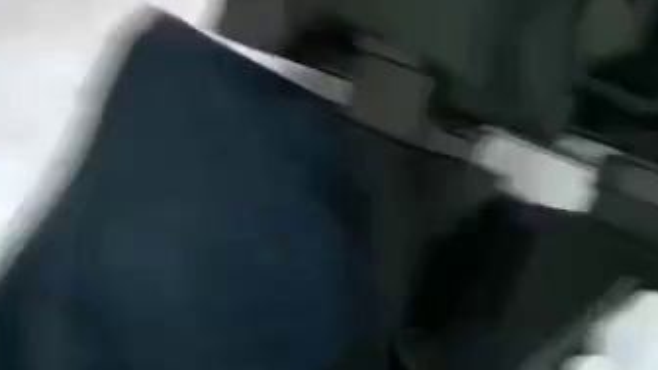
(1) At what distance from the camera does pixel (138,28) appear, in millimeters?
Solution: 222 mm.
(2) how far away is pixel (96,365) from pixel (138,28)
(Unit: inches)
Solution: 4.5 in.
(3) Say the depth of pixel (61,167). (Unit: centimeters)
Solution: 20.4 cm.
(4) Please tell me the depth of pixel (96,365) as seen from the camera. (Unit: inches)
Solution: 7.0 in.
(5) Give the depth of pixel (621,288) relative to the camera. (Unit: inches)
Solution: 5.2 in.
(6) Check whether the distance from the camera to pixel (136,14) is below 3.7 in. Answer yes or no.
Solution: No.
